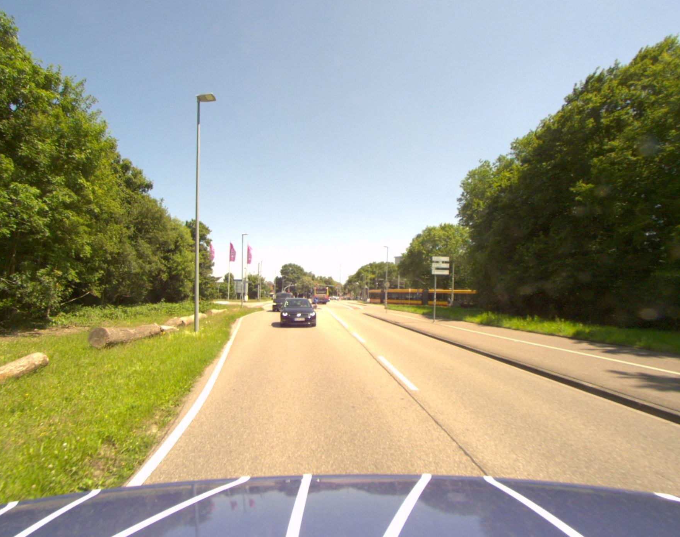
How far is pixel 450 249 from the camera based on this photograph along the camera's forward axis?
79534mm

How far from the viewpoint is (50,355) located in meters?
7.84

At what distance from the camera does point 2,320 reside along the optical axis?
1228cm

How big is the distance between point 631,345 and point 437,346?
5.57m

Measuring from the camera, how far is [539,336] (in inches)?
600

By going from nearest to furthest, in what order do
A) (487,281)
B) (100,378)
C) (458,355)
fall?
(100,378) < (458,355) < (487,281)

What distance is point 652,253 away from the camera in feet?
77.2

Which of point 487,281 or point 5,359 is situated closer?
point 5,359

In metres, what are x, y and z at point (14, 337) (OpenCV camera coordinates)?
(-11.37, 2.37, 11.06)

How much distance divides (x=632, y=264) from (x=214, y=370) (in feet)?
73.0

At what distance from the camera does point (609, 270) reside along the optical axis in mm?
20641

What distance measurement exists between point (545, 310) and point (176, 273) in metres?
34.0

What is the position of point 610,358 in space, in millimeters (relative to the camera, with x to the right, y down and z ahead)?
(7452, 2542, 10393)

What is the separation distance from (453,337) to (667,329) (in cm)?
1199

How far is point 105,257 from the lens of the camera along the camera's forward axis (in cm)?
1894

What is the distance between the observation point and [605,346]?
39.4 ft

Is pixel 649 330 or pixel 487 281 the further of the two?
pixel 487 281

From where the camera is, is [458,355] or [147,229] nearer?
[458,355]

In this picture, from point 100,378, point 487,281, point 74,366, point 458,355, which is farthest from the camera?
point 487,281

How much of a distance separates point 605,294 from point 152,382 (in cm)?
2563

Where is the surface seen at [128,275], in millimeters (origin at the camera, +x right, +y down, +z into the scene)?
(-14434, 471, 22586)

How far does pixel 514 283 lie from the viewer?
81.4 feet

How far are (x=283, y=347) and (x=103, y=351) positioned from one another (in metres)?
4.96
